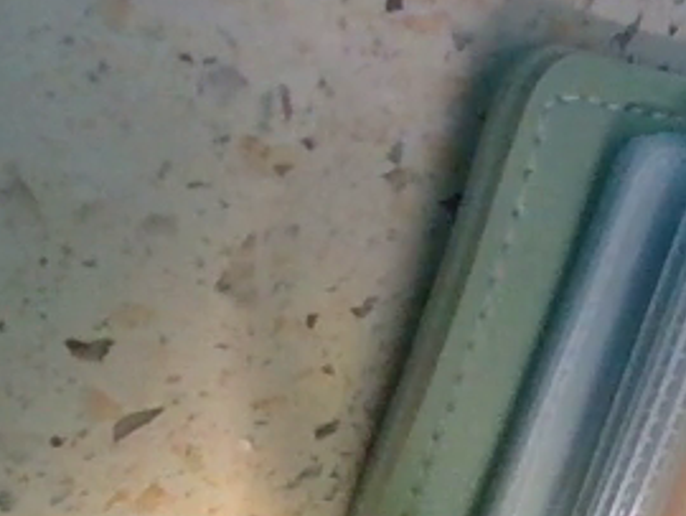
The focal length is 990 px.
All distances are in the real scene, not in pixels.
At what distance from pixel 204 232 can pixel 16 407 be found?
1.7cm

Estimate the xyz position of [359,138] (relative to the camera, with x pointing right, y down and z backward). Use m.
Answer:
(0.001, -0.009, -0.073)

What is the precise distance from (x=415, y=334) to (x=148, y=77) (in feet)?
0.11

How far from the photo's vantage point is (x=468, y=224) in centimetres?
7.9

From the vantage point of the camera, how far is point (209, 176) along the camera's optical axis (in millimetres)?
68

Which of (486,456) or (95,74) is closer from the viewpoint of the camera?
(95,74)

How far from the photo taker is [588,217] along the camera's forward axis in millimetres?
84

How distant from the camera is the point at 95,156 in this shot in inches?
2.48

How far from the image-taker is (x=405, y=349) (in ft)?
0.28

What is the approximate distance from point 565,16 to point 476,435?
0.04 meters

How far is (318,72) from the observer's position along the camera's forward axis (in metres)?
0.07

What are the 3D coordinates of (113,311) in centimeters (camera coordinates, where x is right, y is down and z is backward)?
(-1.5, 0.4, -6.8)

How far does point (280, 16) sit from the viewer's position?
6.6 centimetres

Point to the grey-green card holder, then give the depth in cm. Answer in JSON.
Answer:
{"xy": [509, 265], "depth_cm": 8.1}

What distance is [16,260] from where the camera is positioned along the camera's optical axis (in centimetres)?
6.3

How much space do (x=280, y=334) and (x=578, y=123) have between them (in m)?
0.03

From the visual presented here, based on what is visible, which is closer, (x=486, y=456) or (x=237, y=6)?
(x=237, y=6)
